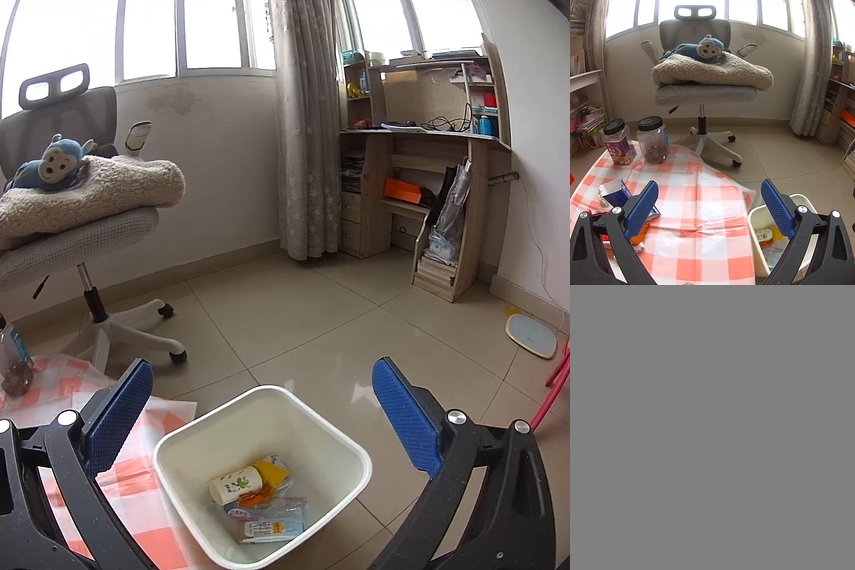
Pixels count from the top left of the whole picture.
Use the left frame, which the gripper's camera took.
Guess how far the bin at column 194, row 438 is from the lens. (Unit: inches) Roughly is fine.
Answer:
around 13 in
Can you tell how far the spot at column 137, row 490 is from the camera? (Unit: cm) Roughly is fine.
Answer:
around 22 cm
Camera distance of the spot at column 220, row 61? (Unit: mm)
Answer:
around 1032 mm
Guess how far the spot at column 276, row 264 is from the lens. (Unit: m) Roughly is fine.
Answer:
around 1.48 m
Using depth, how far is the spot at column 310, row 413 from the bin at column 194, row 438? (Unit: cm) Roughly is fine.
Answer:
around 17 cm
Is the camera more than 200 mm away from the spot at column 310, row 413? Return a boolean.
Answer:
true
